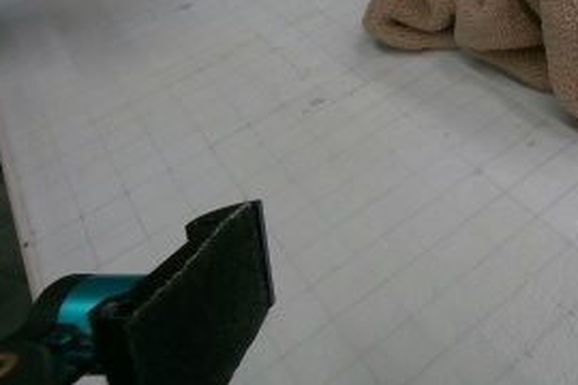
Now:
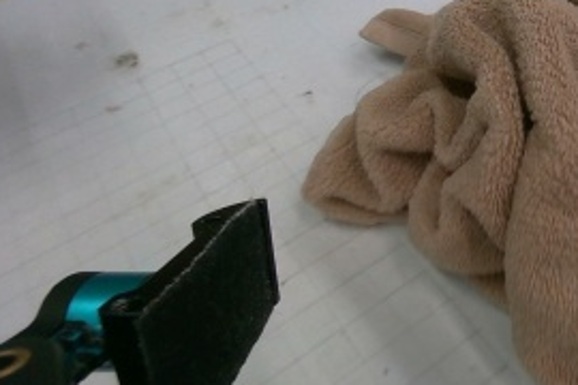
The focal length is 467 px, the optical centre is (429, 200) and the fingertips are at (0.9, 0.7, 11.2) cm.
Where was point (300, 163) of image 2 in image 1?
[354, 21]
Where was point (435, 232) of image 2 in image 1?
[481, 6]
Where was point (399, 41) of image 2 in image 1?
out of view
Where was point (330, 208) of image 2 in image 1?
[387, 31]
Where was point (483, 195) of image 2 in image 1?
out of view
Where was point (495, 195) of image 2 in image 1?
out of view
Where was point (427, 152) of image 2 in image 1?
out of view
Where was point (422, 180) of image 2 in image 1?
out of view
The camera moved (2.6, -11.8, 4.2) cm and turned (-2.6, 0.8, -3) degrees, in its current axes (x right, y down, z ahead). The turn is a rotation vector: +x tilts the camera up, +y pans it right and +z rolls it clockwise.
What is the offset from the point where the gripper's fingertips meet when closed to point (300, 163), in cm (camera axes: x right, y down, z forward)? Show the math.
Same point in image 1: (354, 21)
Lens distortion: small
Corrected for the turn = (354, 21) rotated by (2.6, -0.8, 3) degrees = (356, -8)
Parallax in y = -8 - 163 = -171 px
Pixels from centre = -8 - 200 = -208 px
Depth = (focal length * move down - pixels from centre * move ahead) / parallax = (467 * (-11.8) - (-208) * 4.2) / (-171) = (-5510.6 - (-873.6)) / (-171) = -4637 / (-171) = 27.1 cm
Right of the camera = (x - centre x) * depth / focal length = (300 - 429) * 27.1 / 467 = -7.5 cm
Down from the camera = (y - centre y) * depth / focal length = (163 - 200) * 27.1 / 467 = -2.1 cm
Offset = (right, down, depth) - fingertips = (-7.5, -2.1, 27.1) - (0.9, 0.7, 11.2) = (-8.4, -2.8, 15.9) cm
Between the fingers? no
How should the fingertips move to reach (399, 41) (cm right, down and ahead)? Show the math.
Same point in image 1: out of view, so can't triangulate
Depth ~ 31.6 cm
Right of the camera = (x - centre x) * depth / focal length = (399 - 429) * 31.6 / 467 = -2.0 cm
Down from the camera = (y - centre y) * depth / focal length = (41 - 200) * 31.6 / 467 = -10.8 cm
Offset = (right, down, depth) - fingertips = (-2.0, -10.8, 31.6) - (0.9, 0.7, 11.2) = (-2.9, -11.5, 20.4) cm
Between the fingers? no
